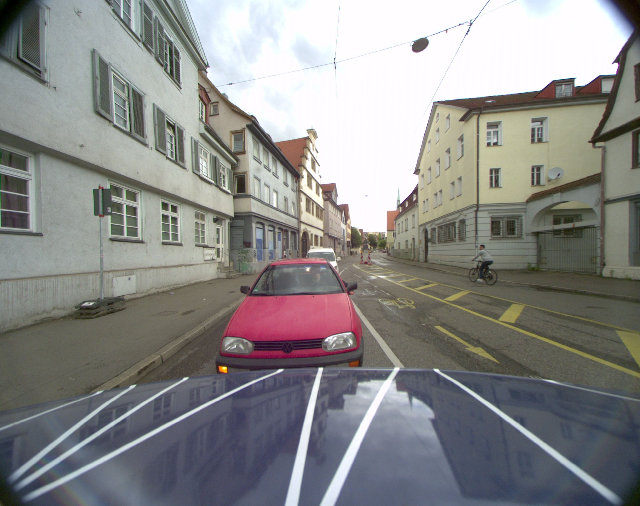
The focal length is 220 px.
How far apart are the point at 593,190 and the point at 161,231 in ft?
64.6

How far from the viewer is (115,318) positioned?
17.8ft

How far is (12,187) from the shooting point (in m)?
4.47

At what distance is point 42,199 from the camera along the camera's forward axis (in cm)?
467

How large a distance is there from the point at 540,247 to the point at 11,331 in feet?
74.5

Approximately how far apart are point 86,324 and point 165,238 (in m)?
4.29

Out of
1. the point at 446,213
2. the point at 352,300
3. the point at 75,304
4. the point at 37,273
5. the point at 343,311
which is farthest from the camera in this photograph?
the point at 446,213

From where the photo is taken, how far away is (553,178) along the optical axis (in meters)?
14.3

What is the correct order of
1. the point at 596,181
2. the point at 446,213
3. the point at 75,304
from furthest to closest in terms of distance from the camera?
1. the point at 446,213
2. the point at 596,181
3. the point at 75,304

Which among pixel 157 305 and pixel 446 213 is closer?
pixel 157 305

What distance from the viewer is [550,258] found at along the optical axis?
14992mm

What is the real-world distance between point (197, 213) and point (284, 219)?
9863 millimetres

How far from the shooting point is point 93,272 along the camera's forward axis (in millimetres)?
5667

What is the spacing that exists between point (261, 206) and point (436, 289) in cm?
1192

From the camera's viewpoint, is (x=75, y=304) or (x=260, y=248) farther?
(x=260, y=248)

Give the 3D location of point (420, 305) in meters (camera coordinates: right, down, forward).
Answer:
(2.97, 1.49, 6.75)

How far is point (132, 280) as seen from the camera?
668cm

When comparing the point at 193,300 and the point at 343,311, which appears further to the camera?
the point at 193,300

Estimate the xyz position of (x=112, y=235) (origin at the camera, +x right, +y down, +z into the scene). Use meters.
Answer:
(-5.92, -0.55, 6.36)

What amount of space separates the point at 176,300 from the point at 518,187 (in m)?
20.4

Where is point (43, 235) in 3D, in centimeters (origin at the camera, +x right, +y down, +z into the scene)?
(-579, -42, 469)

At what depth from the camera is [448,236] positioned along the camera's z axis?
2020 cm

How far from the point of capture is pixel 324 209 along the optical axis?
3426cm
